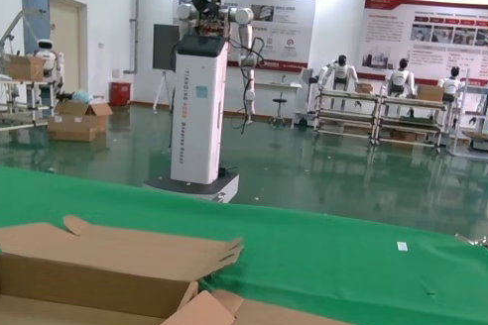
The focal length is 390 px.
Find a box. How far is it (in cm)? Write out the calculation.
Position in the image: (75, 121)
Opposite edges: (49, 119), (107, 123)
Span in the image = sqrt((107 - 49)^2 + (123 - 119)^2) = 58 px
Real span ≈ 69.0 cm
Depth = focal length * real span / span in the image = 390 * 69.0 / 58 = 464.0 cm
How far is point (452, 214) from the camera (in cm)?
328.8
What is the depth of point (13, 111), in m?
4.95
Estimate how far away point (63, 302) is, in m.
0.46
